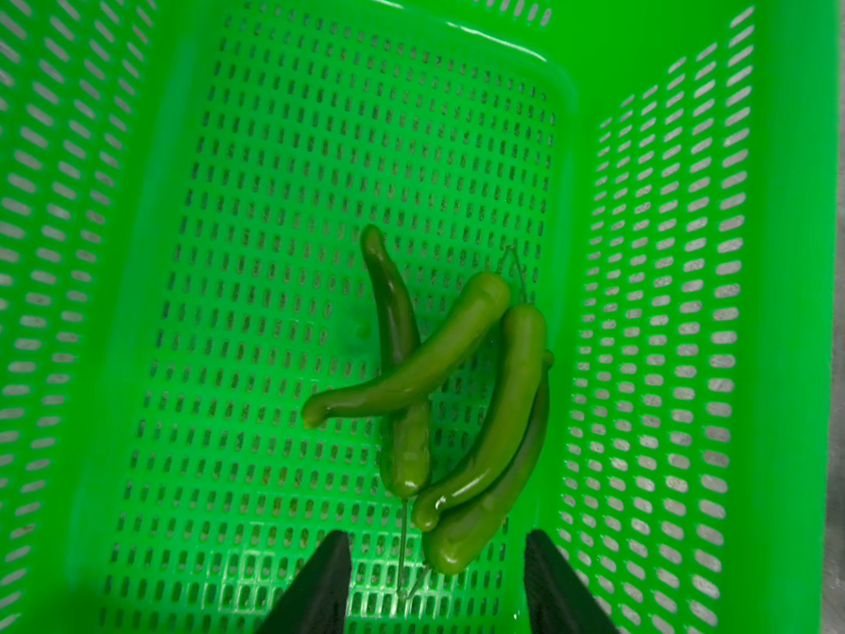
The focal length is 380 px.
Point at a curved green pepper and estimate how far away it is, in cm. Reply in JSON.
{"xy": [477, 470], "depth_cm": 15.2}
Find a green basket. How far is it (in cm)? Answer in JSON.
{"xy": [160, 148], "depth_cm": 15.8}
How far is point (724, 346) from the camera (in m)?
0.12
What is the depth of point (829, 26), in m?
0.12
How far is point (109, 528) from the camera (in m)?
0.15
